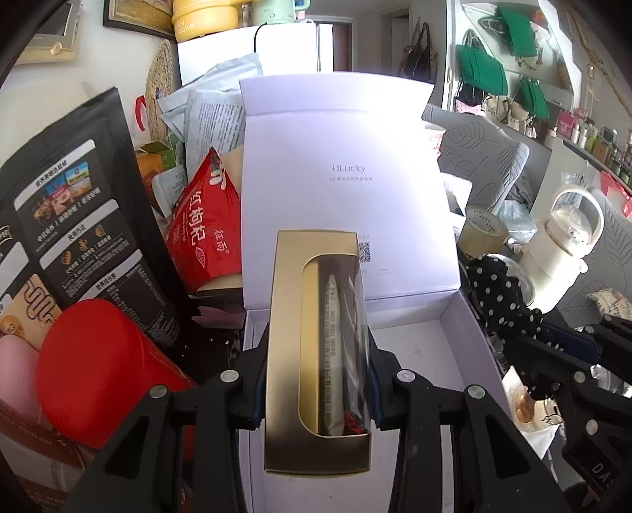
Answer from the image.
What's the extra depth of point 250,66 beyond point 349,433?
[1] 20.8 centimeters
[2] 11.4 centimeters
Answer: 1
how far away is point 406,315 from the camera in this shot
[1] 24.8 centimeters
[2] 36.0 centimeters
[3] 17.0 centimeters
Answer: 1
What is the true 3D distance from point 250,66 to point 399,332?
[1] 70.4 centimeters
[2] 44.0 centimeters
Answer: 2
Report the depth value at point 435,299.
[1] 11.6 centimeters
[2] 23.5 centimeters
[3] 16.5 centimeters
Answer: 2
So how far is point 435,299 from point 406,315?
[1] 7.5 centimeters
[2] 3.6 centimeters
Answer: 2
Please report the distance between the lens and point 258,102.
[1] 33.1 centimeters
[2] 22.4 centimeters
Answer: 2
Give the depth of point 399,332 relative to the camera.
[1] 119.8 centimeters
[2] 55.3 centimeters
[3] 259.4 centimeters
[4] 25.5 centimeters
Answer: 4
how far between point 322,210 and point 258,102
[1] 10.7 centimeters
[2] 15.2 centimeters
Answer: 2
